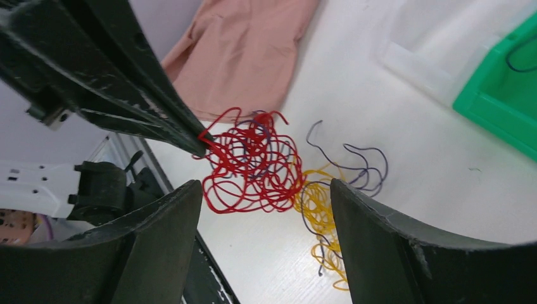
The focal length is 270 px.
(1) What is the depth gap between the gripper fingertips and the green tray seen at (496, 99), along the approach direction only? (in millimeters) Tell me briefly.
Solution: Approximately 120 millimetres.
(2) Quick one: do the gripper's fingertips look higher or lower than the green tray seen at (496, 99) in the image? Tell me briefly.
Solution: The gripper's fingertips are lower in the image.
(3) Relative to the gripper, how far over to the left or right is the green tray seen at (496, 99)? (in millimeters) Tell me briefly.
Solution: My estimate is 219 millimetres right.
